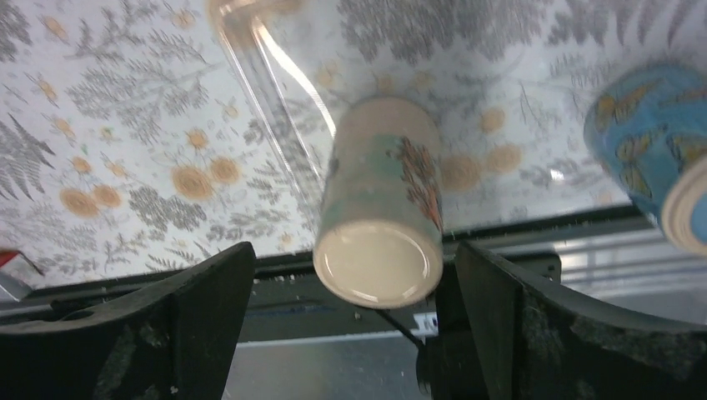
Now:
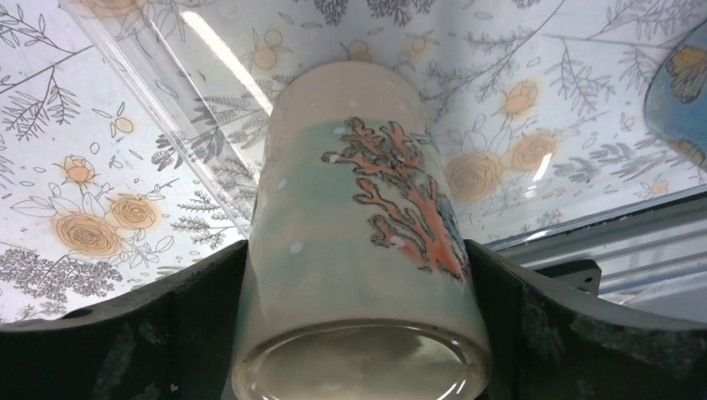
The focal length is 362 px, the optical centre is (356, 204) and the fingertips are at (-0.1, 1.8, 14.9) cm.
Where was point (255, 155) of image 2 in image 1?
[309, 139]
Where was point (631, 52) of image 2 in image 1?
[570, 95]
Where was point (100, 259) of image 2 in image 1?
[195, 202]
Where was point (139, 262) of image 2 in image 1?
[220, 207]
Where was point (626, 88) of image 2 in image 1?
[569, 120]
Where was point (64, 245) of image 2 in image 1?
[175, 188]
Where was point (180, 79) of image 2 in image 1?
[271, 86]
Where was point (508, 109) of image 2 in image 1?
[484, 126]
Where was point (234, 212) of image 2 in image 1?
[290, 178]
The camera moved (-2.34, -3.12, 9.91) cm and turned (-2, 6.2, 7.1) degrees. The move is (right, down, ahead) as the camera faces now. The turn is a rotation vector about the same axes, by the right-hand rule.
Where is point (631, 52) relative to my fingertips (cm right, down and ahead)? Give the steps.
Match in image 1: (570, 95)
Lens distortion: small
Without the rotation = (570, 95) rotated by (2, -6.2, -7.1) degrees = (508, 65)
Disparity in x = 508 - 631 = -123 px
Pixels from centre = 508 - 356 = 152 px
Depth = (focal length * move right - pixels from centre * move ahead) / disparity = (362 * (-2.34) - 152 * 9.91) / (-123) = (-847.08 - 1506.32) / (-123) = -2353.4 / (-123) = 19.1 cm
Right of the camera ≈ 14.7 cm
Down from the camera ≈ -8.1 cm
Offset = (right, down, depth) - fingertips = (14.7, -8.1, 19.1) - (-0.1, 1.8, 14.9) = (14.8, -9.9, 4.2) cm
Between the fingers? no
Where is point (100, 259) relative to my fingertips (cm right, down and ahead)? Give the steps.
Match in image 1: (195, 202)
Lens distortion: small
Without the rotation = (195, 202) rotated by (2, -6.2, -7.1) degrees = (146, 212)
Disparity in y = 212 - 259 = -47 px
Pixels from centre = 212 - 204 = 8 px
Depth = (focal length * move down - pixels from centre * move ahead) / disparity = (362 * (-3.12) - 8 * 9.91) / (-47) = (-1129.44 - 79.28) / (-47) = -1208.72 / (-47) = 25.7 cm
Right of the camera ≈ -18.5 cm
Down from the camera ≈ 4.0 cm
Offset = (right, down, depth) - fingertips = (-18.5, 4.0, 25.7) - (-0.1, 1.8, 14.9) = (-18.4, 2.2, 10.8) cm
Between the fingers? no
